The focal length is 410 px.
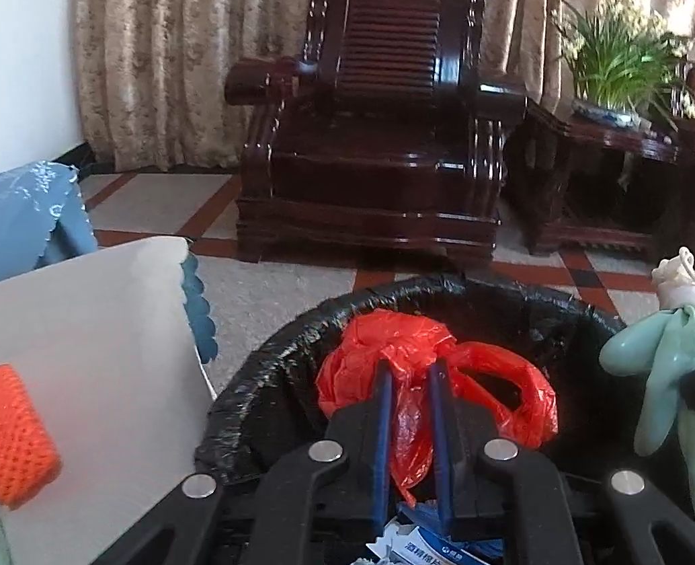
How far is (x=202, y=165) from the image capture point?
1.989m

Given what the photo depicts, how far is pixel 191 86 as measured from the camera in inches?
69.33

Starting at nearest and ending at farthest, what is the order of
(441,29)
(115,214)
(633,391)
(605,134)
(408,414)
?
1. (408,414)
2. (633,391)
3. (605,134)
4. (441,29)
5. (115,214)

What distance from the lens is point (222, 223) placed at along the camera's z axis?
5.003 feet

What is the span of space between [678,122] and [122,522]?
1834 mm

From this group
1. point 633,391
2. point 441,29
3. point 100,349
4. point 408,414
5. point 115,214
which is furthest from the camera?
point 115,214

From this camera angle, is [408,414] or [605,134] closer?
[408,414]

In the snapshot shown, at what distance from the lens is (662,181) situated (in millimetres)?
1251

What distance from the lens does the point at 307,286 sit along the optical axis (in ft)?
3.979

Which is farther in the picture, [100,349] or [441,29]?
[441,29]

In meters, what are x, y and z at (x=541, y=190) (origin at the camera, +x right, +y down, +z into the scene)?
(0.654, -0.315, 1.267)

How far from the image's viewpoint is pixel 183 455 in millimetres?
241

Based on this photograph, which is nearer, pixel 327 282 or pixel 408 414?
pixel 408 414

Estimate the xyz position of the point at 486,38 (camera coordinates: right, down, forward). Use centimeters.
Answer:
(55.5, -103.3, 144.9)

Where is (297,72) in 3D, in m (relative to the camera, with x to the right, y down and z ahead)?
(-0.212, -0.783, 1.413)

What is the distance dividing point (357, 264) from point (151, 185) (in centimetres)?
125.1

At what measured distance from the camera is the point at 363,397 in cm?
12.4

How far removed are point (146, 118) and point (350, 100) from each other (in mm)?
1158

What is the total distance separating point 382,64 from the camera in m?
1.448

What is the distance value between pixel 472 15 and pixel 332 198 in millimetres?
923

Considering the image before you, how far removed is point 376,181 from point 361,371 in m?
1.019

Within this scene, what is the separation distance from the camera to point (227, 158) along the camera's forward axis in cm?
194.7

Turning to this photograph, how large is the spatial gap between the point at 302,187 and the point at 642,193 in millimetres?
1471
